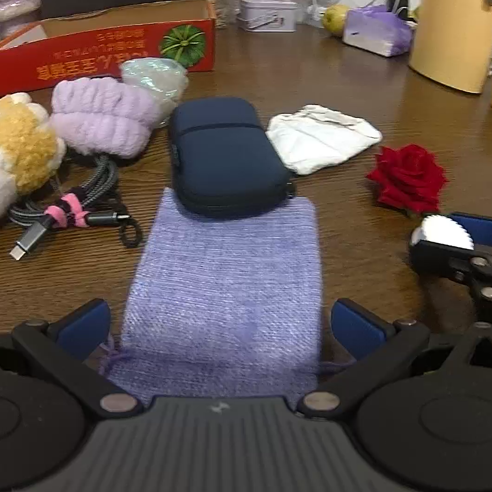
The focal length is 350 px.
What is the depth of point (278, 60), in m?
0.465
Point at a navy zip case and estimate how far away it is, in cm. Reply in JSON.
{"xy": [227, 152], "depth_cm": 22.1}
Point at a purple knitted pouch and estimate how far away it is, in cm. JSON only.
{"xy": [222, 277], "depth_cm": 17.9}
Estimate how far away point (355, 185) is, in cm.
24.3
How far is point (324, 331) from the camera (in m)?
0.158
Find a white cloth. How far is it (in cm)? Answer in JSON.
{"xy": [321, 136], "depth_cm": 27.3}
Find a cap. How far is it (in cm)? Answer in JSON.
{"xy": [442, 232], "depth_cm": 18.1}
